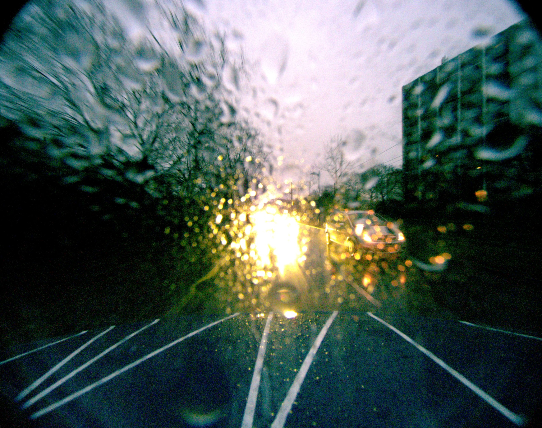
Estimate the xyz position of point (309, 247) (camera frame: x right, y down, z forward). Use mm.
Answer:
(1814, 1508, 9183)

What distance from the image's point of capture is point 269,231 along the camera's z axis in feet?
49.4

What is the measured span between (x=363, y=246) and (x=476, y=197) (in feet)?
111

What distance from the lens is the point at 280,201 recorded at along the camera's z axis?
67118 millimetres

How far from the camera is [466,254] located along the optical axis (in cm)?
633

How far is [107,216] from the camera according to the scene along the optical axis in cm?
679

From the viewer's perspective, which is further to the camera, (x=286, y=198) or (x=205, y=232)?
(x=286, y=198)

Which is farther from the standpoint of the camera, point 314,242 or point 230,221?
point 230,221

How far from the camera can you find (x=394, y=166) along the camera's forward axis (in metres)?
41.8

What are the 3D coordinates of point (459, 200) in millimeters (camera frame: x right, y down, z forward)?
(28879, -2332, 29307)

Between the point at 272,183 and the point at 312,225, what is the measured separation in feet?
63.2

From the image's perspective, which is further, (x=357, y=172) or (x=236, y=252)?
(x=357, y=172)

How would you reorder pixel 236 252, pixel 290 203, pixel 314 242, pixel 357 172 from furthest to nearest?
pixel 357 172 → pixel 290 203 → pixel 314 242 → pixel 236 252

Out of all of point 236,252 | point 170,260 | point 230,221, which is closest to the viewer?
point 170,260

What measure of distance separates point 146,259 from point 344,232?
6595 mm

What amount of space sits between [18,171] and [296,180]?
34.1 metres

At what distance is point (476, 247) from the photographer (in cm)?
754

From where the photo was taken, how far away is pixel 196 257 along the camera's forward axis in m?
6.46

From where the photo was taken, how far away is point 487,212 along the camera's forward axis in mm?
23270

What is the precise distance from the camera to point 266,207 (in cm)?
1502

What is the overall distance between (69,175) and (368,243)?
1077 cm

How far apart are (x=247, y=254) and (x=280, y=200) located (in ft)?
179

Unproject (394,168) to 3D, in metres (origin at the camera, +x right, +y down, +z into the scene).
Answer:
(26.91, -10.36, 41.75)
